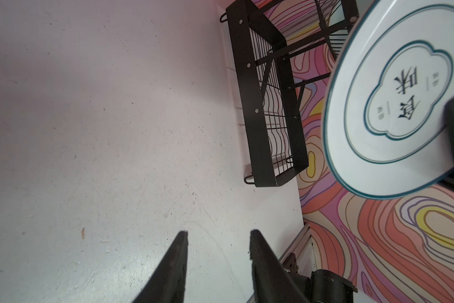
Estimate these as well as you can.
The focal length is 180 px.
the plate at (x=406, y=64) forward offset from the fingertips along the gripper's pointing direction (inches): 3.2
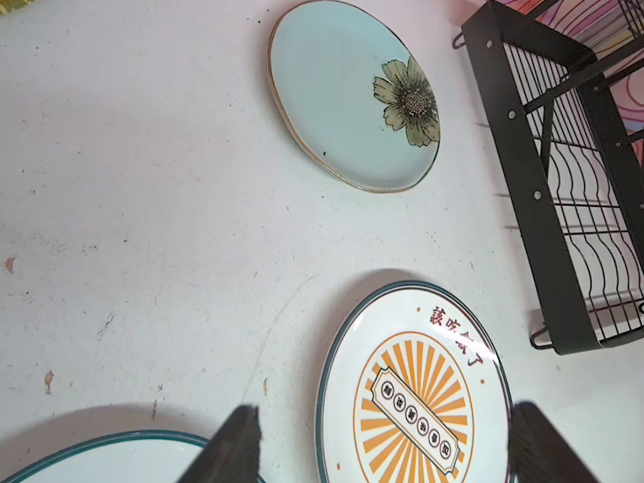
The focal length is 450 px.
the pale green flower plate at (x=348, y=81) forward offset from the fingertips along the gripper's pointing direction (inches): 15.2
